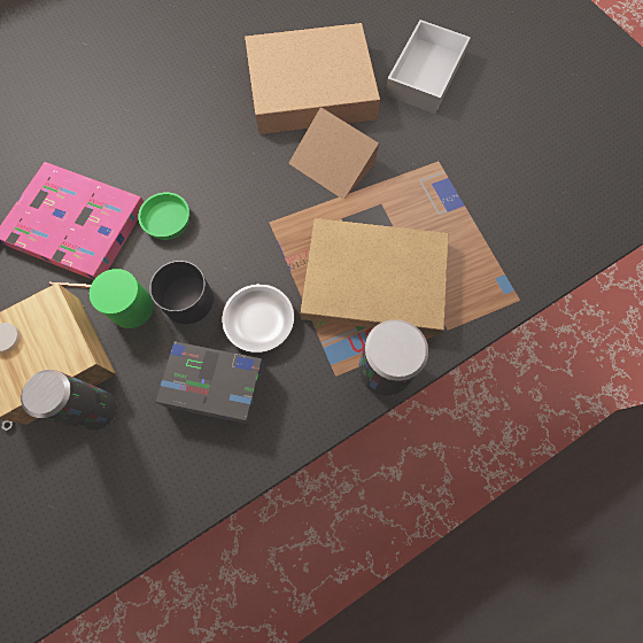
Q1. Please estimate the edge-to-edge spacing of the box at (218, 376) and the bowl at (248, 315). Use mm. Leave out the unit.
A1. 12

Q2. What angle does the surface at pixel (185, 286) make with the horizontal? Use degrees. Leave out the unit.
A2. 0

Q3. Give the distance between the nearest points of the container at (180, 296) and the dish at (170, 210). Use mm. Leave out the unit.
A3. 63

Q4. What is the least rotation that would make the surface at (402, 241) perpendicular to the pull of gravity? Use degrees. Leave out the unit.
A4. 0

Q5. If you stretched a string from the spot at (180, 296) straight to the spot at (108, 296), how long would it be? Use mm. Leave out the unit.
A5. 100

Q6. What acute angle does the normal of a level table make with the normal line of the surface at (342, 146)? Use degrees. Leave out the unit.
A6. 30

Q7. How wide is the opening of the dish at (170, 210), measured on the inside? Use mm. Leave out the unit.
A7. 70

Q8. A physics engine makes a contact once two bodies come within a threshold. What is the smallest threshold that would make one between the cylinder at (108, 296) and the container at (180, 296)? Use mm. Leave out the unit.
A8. 13

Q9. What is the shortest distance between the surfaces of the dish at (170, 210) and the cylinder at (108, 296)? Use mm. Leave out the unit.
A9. 77

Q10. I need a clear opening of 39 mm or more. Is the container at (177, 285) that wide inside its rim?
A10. Yes.

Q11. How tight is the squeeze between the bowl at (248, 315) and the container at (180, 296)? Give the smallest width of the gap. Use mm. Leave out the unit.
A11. 24

